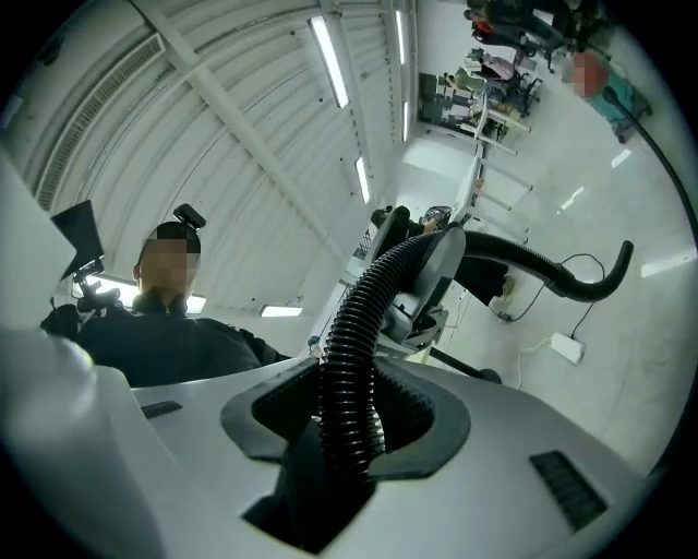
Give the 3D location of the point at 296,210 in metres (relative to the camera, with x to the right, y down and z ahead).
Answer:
(-0.820, -1.066, 2.535)

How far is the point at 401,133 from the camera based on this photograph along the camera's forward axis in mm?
3629

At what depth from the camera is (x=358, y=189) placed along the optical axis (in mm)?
3827

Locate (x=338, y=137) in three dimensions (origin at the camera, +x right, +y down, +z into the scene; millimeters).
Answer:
(-138, -2439, 2413)

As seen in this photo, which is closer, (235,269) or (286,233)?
(235,269)

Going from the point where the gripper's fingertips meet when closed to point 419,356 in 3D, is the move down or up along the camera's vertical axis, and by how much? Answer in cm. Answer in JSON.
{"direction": "down", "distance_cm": 36.1}

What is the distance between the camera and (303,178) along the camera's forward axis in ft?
7.62

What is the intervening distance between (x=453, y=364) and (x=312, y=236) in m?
3.02

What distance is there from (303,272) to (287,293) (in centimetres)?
56.7

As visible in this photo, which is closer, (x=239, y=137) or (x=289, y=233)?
(x=239, y=137)

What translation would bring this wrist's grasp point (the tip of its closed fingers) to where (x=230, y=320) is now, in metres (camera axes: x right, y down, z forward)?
(-1.793, 0.645, 2.118)

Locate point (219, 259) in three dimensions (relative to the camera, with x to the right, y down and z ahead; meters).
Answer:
(-1.570, -0.202, 1.757)

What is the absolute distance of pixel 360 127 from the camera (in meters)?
2.52

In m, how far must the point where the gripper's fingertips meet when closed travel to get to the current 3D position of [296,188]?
2.43

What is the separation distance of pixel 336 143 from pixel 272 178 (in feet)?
4.82

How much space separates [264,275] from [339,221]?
85.48 inches

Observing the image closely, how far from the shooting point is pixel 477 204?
321.6 centimetres

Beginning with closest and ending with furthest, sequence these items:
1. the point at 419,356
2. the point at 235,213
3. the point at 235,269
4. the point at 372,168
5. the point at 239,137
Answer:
the point at 419,356
the point at 239,137
the point at 235,213
the point at 235,269
the point at 372,168

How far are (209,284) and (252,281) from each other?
2.246 feet

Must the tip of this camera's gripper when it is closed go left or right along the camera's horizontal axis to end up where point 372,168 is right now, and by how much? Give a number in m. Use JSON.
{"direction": "right", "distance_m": 0.630}

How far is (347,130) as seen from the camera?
248.4 centimetres

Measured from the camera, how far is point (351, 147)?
285.0 centimetres

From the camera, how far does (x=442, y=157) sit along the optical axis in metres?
3.85

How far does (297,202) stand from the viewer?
227.7cm

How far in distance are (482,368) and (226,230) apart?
3025mm

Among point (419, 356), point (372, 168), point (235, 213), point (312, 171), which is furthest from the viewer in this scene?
point (372, 168)

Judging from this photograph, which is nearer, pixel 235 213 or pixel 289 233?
pixel 235 213
